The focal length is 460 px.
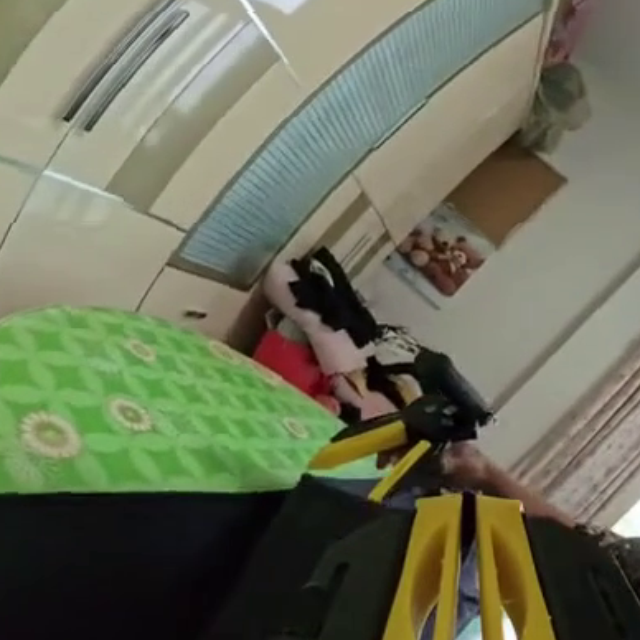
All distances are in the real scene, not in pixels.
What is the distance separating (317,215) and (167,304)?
0.59 m

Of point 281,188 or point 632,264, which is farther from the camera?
point 632,264

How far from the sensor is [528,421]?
7.533 ft

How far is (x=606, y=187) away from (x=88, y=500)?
290.5cm

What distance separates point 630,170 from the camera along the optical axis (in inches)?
94.60

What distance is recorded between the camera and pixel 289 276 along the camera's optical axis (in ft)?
5.22

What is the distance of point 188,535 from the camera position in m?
0.42

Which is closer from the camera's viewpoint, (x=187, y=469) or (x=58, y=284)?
(x=187, y=469)

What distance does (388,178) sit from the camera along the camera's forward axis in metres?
1.81

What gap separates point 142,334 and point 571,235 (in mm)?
2405

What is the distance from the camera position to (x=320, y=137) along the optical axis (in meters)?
1.30

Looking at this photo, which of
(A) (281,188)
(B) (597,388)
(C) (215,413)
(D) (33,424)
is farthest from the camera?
(B) (597,388)

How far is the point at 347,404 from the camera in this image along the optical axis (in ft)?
6.63

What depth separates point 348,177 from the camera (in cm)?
158.7

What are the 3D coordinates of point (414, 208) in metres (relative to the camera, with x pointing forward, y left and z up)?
(2.237, -0.419, 0.541)

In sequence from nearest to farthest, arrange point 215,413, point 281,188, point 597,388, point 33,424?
point 33,424 → point 215,413 → point 281,188 → point 597,388

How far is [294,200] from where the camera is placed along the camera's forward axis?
1.44m

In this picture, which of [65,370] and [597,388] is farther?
[597,388]

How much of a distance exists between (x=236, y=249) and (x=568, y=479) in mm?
1918

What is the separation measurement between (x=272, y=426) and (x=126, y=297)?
1.735 feet

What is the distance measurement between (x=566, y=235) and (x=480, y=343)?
31.97 inches

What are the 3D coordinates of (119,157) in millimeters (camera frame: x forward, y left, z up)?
(863, 377, 323)

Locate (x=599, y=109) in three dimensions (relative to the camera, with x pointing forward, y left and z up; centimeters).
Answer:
(251.8, -155.5, 144.7)
